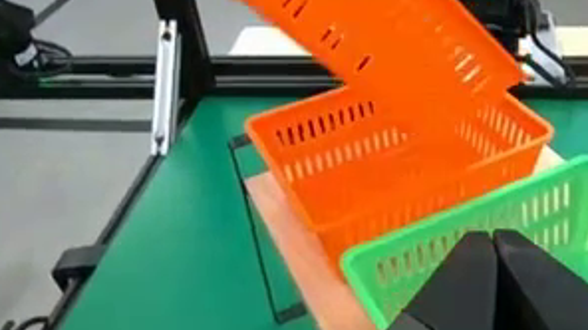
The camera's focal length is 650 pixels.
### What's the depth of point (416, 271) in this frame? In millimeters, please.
About 316 mm

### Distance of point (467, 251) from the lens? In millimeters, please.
About 91 mm

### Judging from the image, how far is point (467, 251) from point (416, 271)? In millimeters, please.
About 231 mm

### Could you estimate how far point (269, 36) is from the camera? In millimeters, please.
About 896 mm

